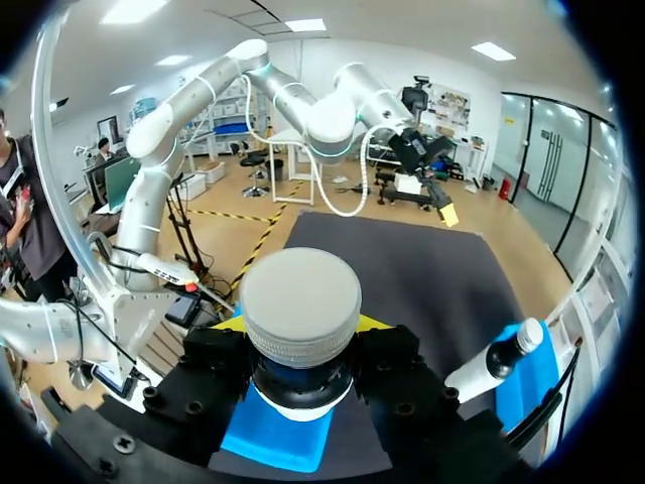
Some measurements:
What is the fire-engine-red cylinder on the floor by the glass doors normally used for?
It looks like a fire extinguisher, which is normally used for putting out small fires.
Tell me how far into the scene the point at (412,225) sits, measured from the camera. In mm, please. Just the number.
645
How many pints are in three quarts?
There are six pints in three quarts.
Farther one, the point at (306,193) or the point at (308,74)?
point at (308,74)
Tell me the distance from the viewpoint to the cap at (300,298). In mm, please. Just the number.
69
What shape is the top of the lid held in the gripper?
The top of the lid is round.
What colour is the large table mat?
Dark grey.
